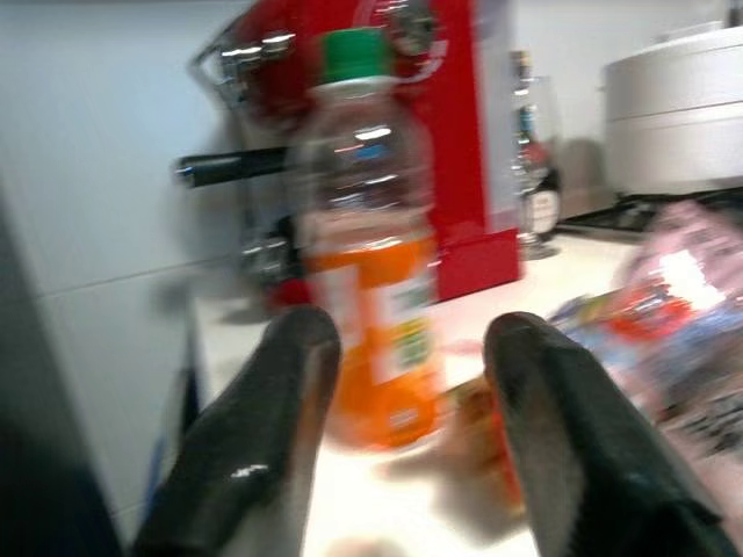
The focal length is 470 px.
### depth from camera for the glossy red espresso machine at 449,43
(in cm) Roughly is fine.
39 cm

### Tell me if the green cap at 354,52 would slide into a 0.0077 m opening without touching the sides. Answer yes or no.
no

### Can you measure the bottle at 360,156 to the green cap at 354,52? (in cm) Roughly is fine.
4 cm

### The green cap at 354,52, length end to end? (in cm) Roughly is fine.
3 cm

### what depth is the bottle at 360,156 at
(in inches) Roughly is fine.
8 in

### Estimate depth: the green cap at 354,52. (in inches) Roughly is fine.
8 in

